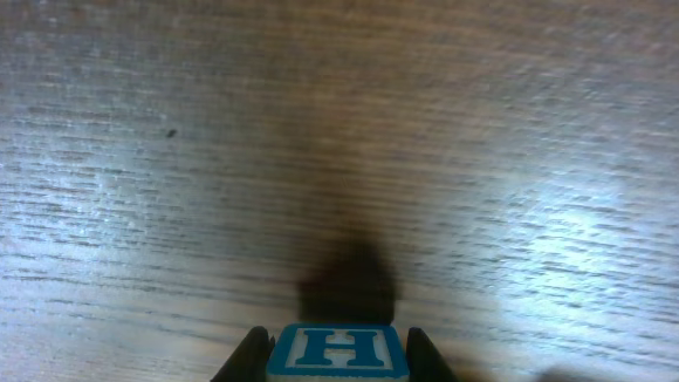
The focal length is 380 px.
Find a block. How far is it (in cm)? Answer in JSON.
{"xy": [337, 374], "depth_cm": 7.4}
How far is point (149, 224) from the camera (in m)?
0.09
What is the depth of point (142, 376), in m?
0.13
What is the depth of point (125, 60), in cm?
7.2
